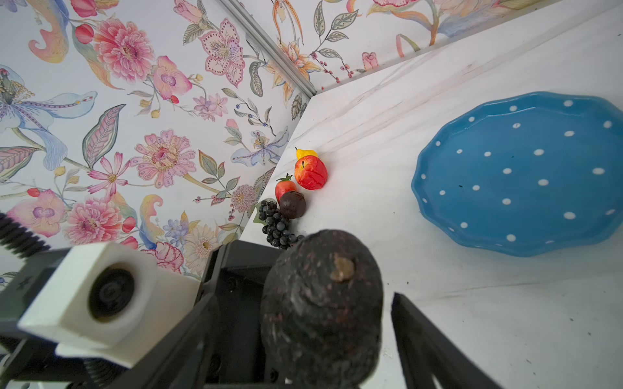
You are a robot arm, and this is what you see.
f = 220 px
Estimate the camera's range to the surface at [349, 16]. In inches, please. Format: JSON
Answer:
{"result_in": 20.8}
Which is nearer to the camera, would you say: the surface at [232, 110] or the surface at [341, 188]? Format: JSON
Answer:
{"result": "surface at [341, 188]"}
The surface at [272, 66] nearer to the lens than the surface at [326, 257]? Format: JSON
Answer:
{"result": false}
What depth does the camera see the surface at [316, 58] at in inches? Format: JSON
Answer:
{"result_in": 27.2}
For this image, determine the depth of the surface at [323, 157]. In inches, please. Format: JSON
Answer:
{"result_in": 22.1}
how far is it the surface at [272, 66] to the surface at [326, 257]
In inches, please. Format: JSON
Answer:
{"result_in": 31.1}
